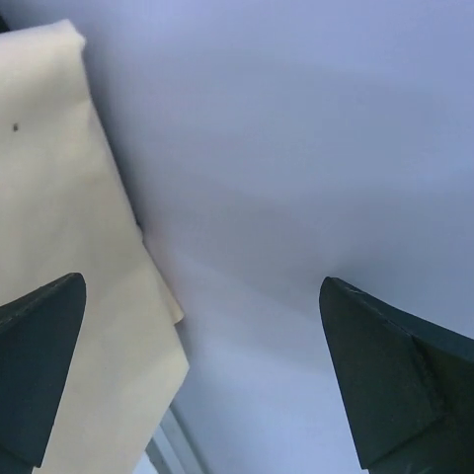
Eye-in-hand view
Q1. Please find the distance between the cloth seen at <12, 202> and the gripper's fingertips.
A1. 80mm

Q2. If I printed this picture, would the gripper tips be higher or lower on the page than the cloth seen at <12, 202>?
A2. lower

